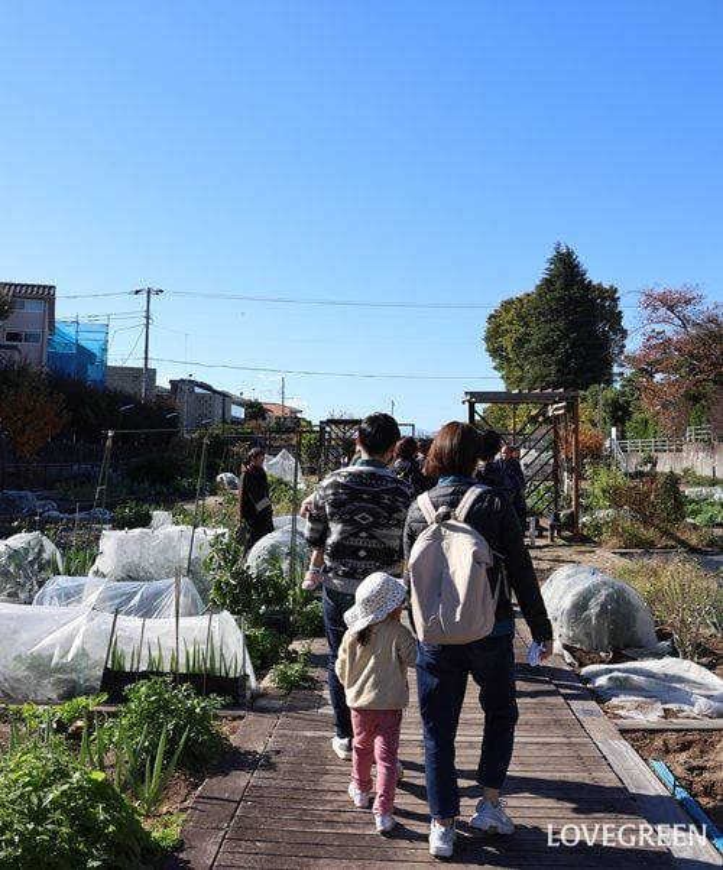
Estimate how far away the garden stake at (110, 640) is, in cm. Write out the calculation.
Edge pixels: (114, 611), (108, 669)
True span ≈ 31.4 cm
Span in pixels = sqrt((114 - 108)^2 + (669 - 611)^2) = 58 px
Focal length ≈ 900 px
Distance from the camera = focal length * true span / span in pixels = 900 * 31.4 / 58 = 487.2 cm
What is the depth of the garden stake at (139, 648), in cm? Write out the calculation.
Edge pixels: (140, 619), (137, 681)
True span ≈ 34.3 cm
Span in pixels = sqrt((140 - 137)^2 + (681 - 619)^2) = 62 px
Distance from the camera = focal length * true span / span in pixels = 900 * 34.3 / 62 = 497.9 cm
